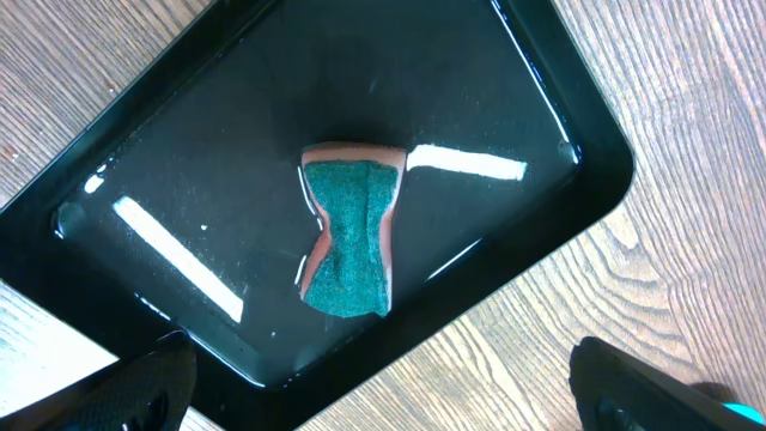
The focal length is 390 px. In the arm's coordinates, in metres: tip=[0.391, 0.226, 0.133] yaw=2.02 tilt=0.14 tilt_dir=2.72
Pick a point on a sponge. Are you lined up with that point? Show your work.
Sponge: at (352, 171)
Spot straight below the gripper: (360, 209)
Error right in the picture ≈ -0.004 m
Error up in the picture ≈ 0.020 m
Picture right, in the arm's axes = (cos(yaw), sin(yaw)) = (cos(2.02), sin(2.02)) = (-0.434, 0.901)
Picture up, in the arm's axes = (-sin(yaw), cos(yaw)) = (-0.901, -0.434)
Move = error right × picture right + error up × picture up = -0.004 × (-0.434, 0.901) + 0.020 × (-0.901, -0.434) = (-0.016, -0.012) m
New position = tip + move = (0.391, 0.226) + (-0.016, -0.012) = (0.375, 0.214) m
Length of the move = √((-0.016)² + (-0.012)²) = 0.02000 m
Lined up (within 0.02 m)? 0.02000 ≥ 0.02, so no
